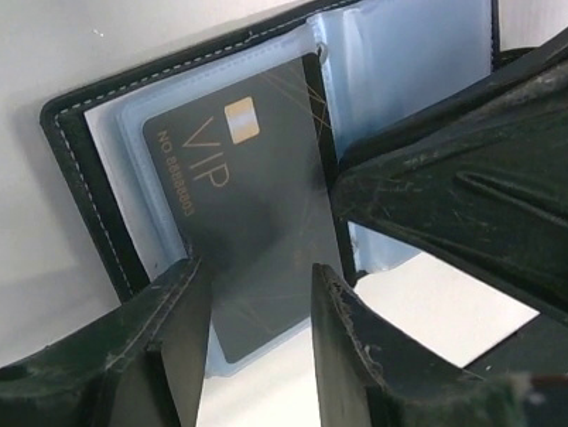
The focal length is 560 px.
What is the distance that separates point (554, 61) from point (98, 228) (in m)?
0.128

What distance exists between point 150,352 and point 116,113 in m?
0.071

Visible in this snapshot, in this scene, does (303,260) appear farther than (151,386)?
Yes

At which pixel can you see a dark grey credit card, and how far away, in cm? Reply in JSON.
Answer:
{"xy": [242, 174], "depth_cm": 15.5}

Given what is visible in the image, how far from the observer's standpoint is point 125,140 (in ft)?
0.448

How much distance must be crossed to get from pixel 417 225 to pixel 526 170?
0.032m

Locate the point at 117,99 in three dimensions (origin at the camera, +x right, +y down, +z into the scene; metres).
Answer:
(-0.041, -0.028, 0.135)

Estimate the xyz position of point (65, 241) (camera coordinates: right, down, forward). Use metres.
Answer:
(-0.058, 0.007, 0.145)

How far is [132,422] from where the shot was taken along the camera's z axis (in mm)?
70

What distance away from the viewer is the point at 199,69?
14.2 cm

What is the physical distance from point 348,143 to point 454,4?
0.195 ft

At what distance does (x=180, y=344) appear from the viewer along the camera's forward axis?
0.100 metres

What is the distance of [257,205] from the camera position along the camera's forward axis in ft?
0.533

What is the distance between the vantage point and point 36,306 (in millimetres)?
147

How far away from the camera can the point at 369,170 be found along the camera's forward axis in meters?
0.153

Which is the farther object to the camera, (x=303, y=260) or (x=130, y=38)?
(x=303, y=260)

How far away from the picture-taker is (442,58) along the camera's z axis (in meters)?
0.187

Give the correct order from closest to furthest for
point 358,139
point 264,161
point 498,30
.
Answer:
point 264,161 → point 358,139 → point 498,30
